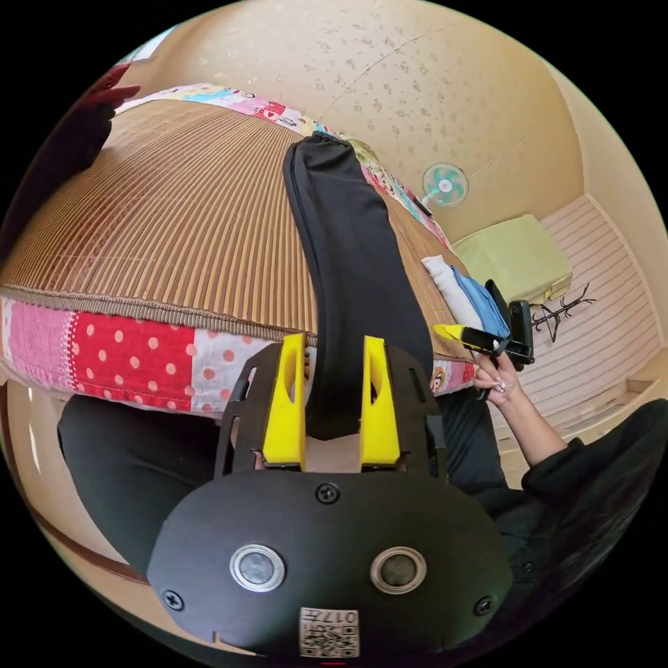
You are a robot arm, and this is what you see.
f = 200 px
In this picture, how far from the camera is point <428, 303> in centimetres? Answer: 47.2
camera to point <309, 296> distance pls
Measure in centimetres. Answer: 22.4
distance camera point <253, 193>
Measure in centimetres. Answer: 24.0
